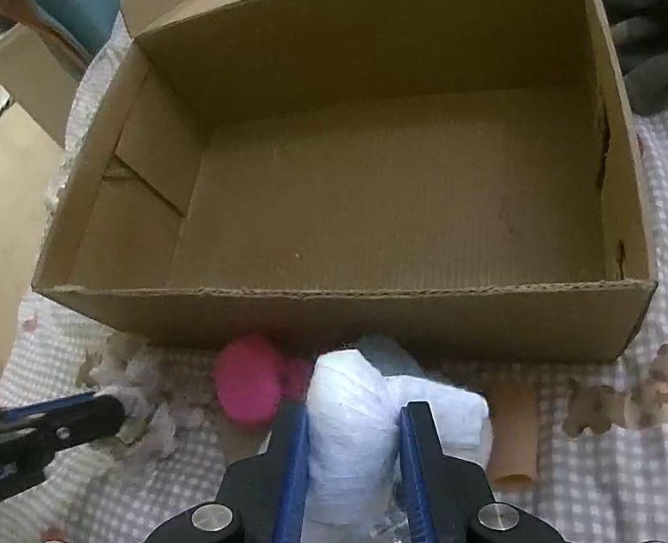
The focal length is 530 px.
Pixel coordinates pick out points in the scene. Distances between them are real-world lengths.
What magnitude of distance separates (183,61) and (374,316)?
23.9 centimetres

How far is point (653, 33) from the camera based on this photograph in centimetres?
26.7

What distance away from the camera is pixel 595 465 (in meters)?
0.183

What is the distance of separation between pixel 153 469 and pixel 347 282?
15.0 cm

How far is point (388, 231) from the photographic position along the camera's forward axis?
0.978ft

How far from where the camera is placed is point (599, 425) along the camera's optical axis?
0.644ft

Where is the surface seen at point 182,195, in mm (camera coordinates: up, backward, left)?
(55, -365, 109)

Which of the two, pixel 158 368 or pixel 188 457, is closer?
pixel 188 457

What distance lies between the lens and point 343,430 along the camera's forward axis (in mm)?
115

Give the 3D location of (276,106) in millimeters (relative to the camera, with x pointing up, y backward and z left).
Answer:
(118, -366, 42)

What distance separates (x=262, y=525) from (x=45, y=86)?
108.7 cm

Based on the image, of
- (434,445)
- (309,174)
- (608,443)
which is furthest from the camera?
(309,174)

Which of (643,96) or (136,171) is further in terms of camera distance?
(136,171)

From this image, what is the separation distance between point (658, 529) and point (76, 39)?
734 mm

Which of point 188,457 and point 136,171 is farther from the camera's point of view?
point 136,171

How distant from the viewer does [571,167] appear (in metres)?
0.271

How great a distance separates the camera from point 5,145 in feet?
6.950

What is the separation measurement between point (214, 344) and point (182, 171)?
0.470 ft

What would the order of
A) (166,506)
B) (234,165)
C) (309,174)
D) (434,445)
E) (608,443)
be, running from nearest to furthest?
(434,445) → (608,443) → (166,506) → (309,174) → (234,165)

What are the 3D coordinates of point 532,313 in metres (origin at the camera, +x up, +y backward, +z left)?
(-0.014, -0.173, -0.068)

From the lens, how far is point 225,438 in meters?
0.266

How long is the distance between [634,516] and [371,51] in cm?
28.3

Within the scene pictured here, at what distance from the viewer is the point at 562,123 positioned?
0.935 feet
